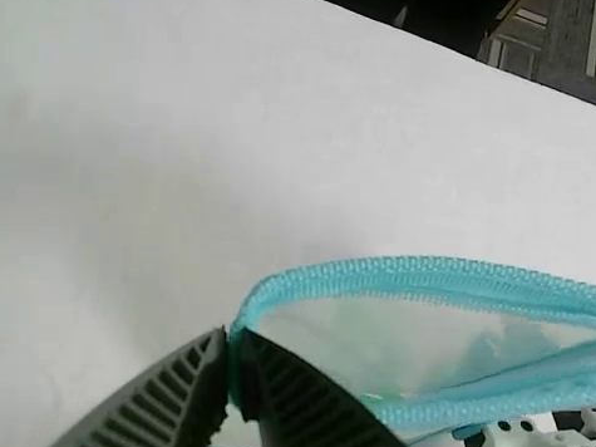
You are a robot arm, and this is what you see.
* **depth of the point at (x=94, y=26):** 370 millimetres
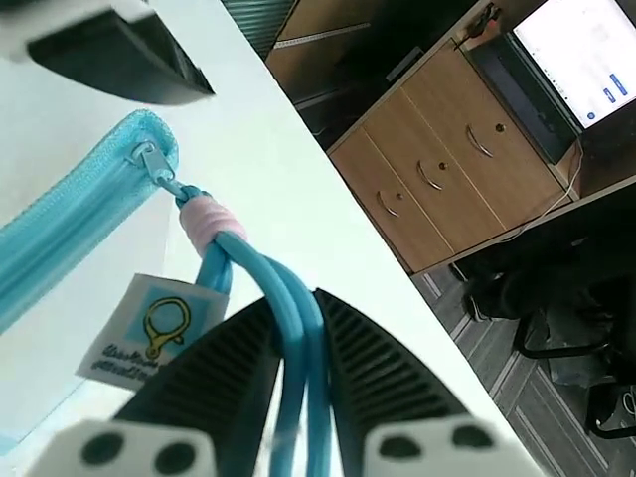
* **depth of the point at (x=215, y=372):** 98 millimetres
